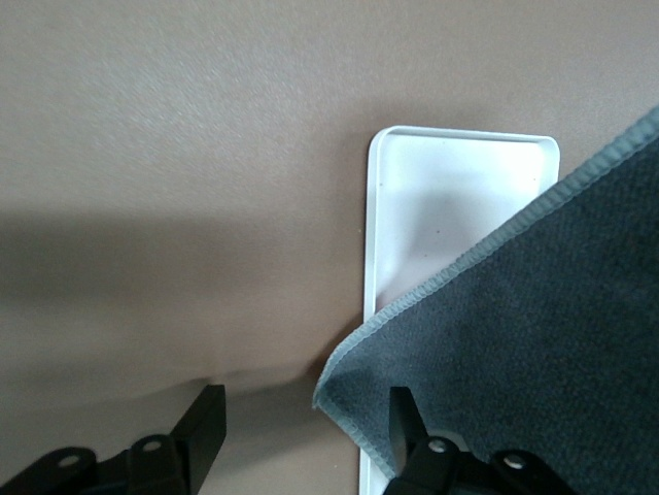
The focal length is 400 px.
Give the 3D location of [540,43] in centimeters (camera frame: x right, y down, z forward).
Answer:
(10.1, -10.1, 19.3)

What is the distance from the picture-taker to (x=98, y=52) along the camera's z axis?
12.3cm

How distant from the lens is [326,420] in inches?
7.05

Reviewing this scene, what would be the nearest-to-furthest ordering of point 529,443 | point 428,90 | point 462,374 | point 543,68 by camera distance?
point 529,443 < point 462,374 < point 428,90 < point 543,68

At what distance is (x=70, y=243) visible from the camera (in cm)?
12.9

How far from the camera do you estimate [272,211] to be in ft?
0.506

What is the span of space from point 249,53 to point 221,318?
0.098 m

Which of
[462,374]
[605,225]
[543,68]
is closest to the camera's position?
[605,225]

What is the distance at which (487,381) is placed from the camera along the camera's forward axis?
0.457ft

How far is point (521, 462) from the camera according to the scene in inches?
3.98

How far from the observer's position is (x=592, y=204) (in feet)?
0.322

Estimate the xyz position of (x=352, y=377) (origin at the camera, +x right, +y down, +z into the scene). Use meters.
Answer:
(0.009, 0.054, 0.171)

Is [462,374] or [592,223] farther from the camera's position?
[462,374]

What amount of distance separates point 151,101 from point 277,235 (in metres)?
0.063

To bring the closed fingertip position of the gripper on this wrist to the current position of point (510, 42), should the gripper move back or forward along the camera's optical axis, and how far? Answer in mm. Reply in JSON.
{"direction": "forward", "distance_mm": 22}

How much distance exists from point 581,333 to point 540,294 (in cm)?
1.5

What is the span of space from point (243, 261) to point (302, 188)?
36 millimetres

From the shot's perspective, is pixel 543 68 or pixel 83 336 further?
pixel 543 68

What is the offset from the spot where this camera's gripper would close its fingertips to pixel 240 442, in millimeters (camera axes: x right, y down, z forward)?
(-28, 17, 0)

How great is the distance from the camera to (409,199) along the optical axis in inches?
6.95

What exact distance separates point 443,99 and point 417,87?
1.4 cm

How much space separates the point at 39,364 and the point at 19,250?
1.52 inches

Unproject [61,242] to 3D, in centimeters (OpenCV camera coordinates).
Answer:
(-8.8, -0.3, 12.8)

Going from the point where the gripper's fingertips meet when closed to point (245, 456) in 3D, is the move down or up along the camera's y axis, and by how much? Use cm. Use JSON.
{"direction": "down", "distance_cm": 2.4}

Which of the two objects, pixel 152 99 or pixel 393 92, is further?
pixel 393 92

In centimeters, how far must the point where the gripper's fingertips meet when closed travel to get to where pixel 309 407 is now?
1.2

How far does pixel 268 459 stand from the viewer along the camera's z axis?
0.171 meters
